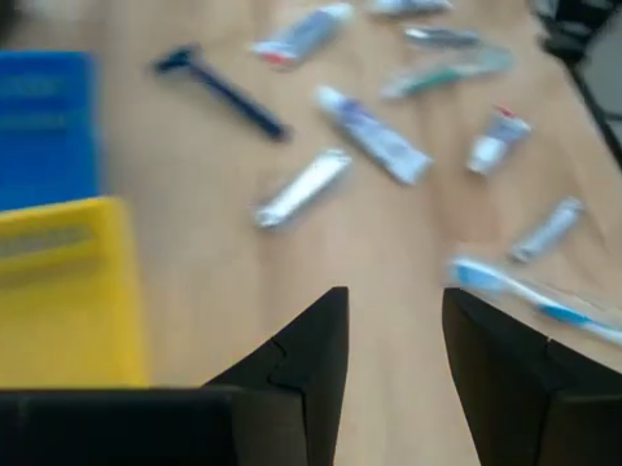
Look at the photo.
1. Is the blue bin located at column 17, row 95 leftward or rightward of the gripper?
left
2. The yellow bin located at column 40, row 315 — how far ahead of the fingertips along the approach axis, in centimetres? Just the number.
9.4
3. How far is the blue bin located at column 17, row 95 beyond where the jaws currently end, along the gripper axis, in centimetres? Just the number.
16.6
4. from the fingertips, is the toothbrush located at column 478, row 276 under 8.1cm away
no
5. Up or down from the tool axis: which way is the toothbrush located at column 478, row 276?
down
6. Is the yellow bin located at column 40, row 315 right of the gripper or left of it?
left
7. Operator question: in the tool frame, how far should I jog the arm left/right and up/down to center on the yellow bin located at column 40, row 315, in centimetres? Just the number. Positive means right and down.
-17.8, 5.8
